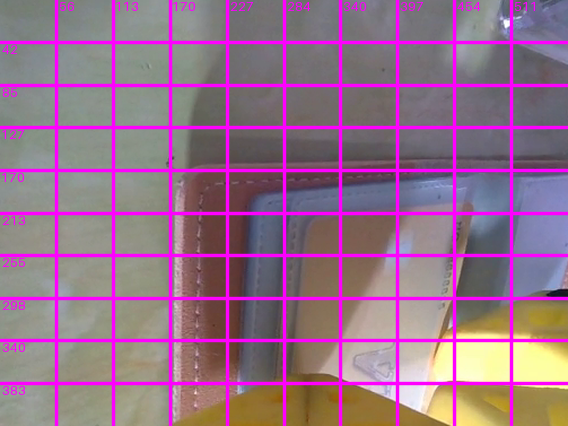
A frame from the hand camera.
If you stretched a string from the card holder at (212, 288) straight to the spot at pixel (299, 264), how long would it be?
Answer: ~1.7 cm.
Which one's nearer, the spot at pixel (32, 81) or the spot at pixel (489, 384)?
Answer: The spot at pixel (32, 81).
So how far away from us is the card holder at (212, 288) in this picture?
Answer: ~8.2 cm.
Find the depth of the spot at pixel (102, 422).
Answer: ~8.2 cm.
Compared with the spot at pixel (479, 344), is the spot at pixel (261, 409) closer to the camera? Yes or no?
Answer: Yes.
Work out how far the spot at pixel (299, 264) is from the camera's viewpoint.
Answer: ~8.7 cm.
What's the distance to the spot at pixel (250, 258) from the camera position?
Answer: ~8.3 cm.
